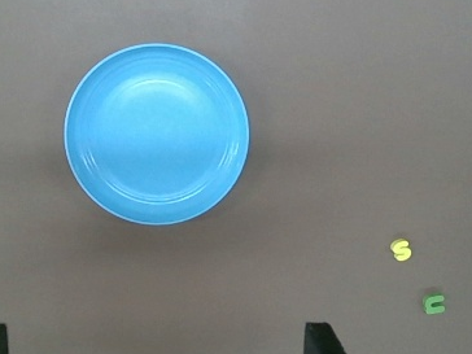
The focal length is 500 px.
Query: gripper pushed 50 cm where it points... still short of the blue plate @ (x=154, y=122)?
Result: Nope
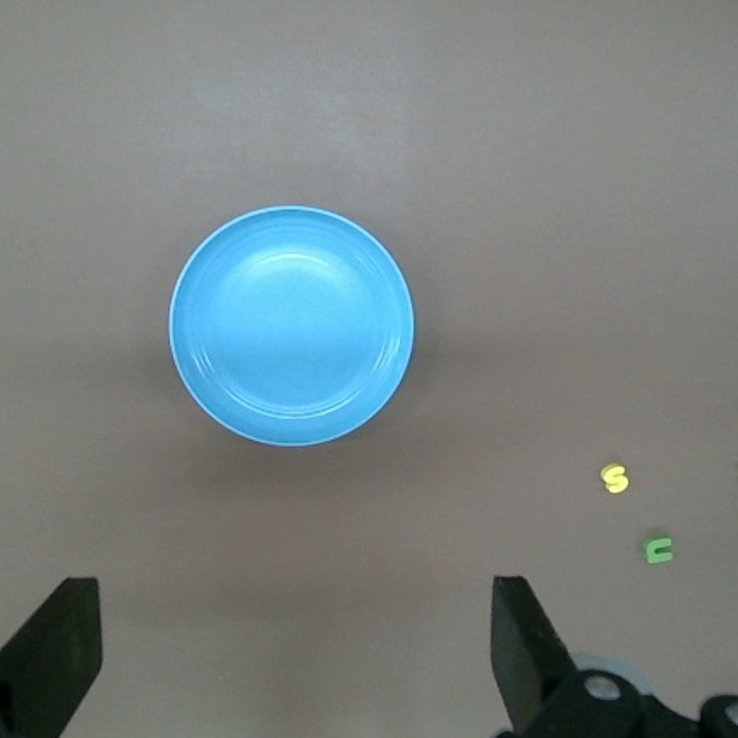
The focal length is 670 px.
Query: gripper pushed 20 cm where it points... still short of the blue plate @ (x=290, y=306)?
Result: Yep
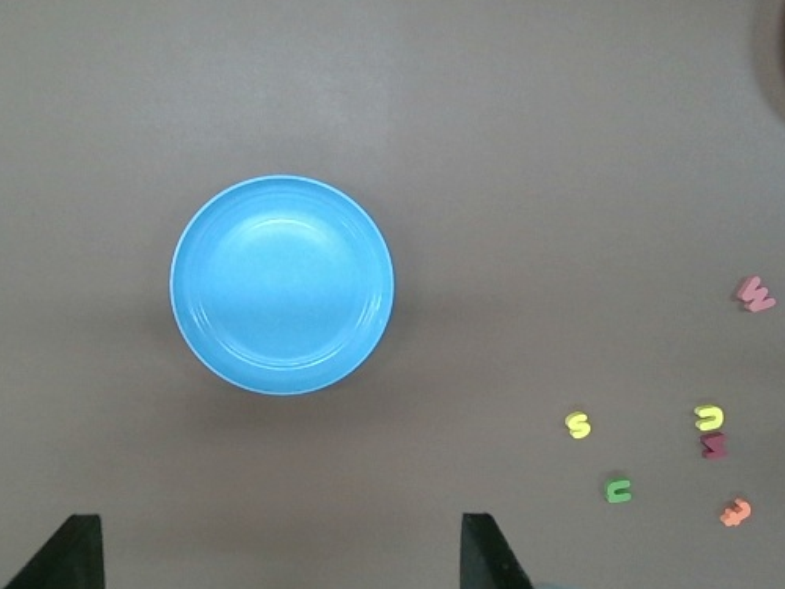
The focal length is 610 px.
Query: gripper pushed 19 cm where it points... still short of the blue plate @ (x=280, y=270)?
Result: Yep
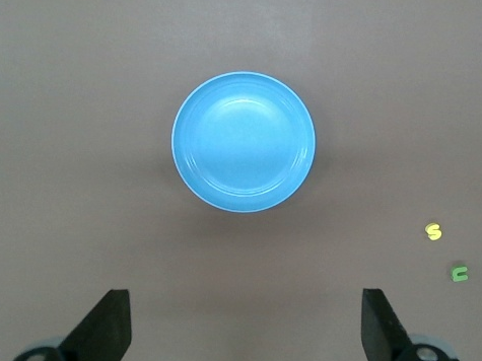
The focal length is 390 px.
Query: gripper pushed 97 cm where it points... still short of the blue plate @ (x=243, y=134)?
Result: Nope
